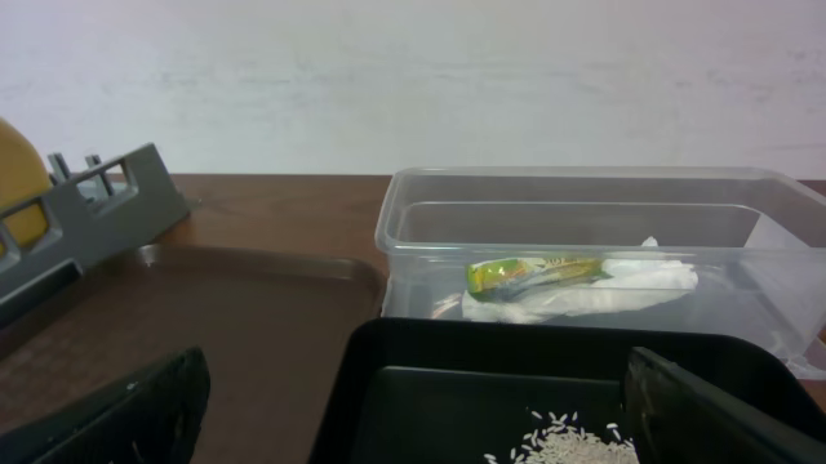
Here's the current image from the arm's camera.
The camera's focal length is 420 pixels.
### How far to the left or right of where the gripper is pointing is the black tray at (x=443, y=384)?
Right by 0.9 in

### Tell me the along-axis distance from the gripper's tips to the black tray at (x=443, y=384).
6.0 in

